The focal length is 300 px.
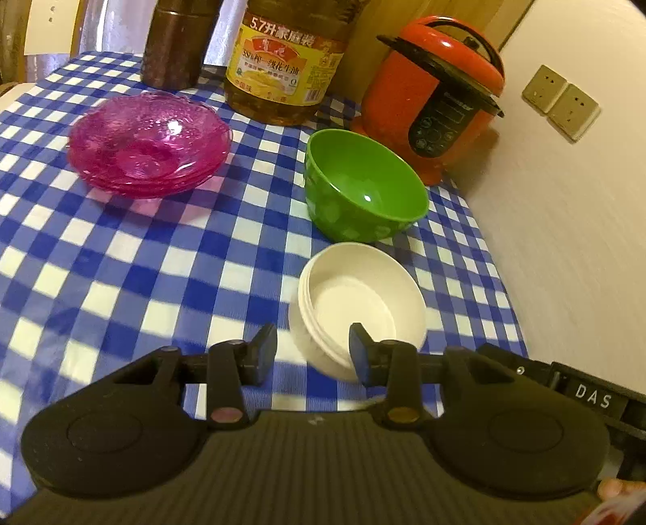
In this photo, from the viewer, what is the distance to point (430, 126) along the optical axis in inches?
15.68

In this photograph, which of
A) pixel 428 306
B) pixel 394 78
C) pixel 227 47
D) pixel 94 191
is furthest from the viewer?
pixel 227 47

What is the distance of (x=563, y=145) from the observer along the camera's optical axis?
0.341 m

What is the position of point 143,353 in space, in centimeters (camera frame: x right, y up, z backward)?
(-12.8, -7.3, -18.9)

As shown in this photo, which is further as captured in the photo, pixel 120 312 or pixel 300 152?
pixel 300 152

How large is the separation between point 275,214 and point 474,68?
14.34 inches

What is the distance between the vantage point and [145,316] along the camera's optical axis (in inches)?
8.09

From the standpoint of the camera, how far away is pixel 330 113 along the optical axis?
1.780 feet

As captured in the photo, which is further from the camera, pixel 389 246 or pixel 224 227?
pixel 389 246

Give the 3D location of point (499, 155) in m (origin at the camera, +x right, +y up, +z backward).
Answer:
(0.356, 0.194, -0.480)

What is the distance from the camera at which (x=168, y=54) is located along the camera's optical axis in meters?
0.359

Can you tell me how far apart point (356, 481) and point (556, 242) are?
1.571 ft

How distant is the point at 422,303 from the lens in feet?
0.834

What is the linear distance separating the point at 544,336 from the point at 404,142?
0.373m

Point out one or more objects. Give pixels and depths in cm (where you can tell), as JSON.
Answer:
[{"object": "red pressure cooker", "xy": [436, 97], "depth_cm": 36.4}, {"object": "large oil bottle", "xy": [287, 65], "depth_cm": 35.2}, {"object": "white bowl", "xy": [359, 303], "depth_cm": 29.4}, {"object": "blue checked tablecloth", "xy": [121, 259], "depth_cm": 22.2}, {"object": "brown canister", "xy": [174, 49], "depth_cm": 35.5}, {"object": "green bowl", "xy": [363, 194]}]

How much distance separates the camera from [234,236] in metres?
0.285

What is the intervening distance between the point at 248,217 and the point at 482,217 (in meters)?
0.441

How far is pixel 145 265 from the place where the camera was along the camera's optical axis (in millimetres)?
230
